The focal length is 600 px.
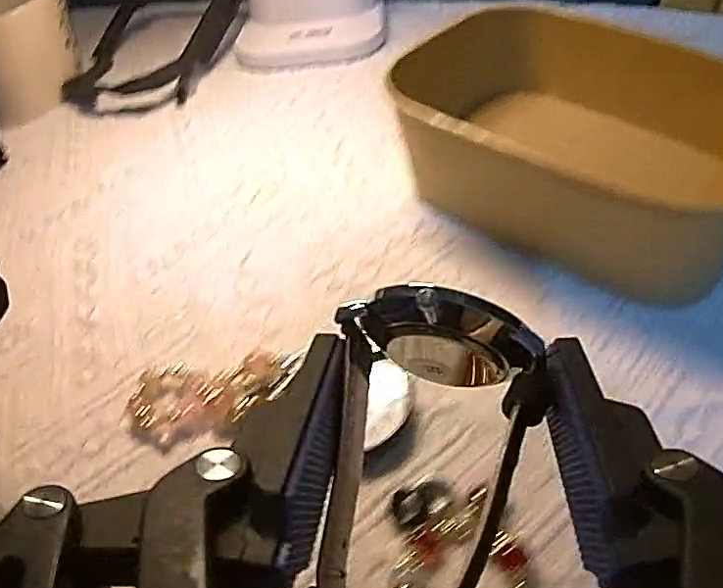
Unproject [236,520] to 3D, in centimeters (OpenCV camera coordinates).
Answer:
(-1.7, 3.0, 7.4)

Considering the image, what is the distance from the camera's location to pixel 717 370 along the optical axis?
187 millimetres

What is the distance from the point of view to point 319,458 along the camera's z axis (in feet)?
0.282

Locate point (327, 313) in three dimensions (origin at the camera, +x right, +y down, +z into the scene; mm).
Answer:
(-13, 8, 235)

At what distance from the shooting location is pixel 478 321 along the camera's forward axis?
0.389 ft

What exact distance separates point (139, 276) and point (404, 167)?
0.138 metres

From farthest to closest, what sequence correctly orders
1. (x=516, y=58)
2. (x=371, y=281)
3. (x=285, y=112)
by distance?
(x=285, y=112)
(x=516, y=58)
(x=371, y=281)

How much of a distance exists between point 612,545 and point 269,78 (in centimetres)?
35.9

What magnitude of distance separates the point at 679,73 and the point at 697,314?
11.8 centimetres

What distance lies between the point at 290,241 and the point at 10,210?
18.2 centimetres

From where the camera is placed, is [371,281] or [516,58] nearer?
[371,281]

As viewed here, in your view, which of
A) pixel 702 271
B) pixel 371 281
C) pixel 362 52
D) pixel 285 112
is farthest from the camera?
pixel 362 52

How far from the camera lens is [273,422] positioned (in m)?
0.088

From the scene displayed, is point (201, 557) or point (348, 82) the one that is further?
point (348, 82)

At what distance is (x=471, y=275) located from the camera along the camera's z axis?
23.8 centimetres

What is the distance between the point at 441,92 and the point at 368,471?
0.182m

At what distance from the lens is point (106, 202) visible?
0.301 metres

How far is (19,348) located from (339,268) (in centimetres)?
15.2

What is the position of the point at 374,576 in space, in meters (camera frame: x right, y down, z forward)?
(0.002, 0.085, 0.166)

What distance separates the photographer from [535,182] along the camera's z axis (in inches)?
7.84

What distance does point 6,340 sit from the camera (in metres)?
0.244

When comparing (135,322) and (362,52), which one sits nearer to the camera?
(135,322)

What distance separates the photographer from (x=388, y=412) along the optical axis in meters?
0.197
